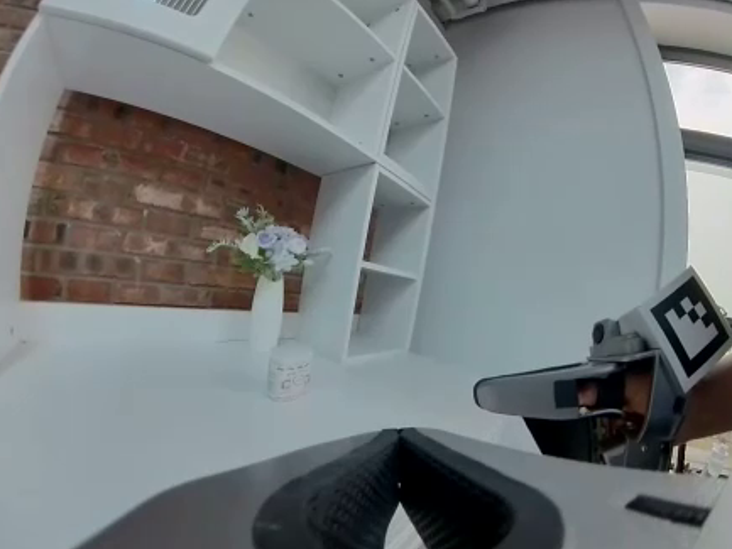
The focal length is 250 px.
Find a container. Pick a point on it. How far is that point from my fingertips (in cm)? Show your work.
Where the fingertips would meet: pixel (411, 422), depth ≈ 11.0 cm
Container: pixel (291, 370), depth ≈ 38.2 cm
Ahead = object depth - fingertip depth = 38.2 - 11.0 = 27.2 cm
Right of the fingertips ≈ -17.0 cm
Down from the fingertips ≈ 5.0 cm
Total distance = sqrt(ahead^2 + right^2 + down^2) = sqrt(27.2^2 + (-17.0)^2 + 5.0^2) = 32.5 cm
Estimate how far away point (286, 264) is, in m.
0.523
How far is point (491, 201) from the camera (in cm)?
104.3
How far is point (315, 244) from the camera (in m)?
0.713
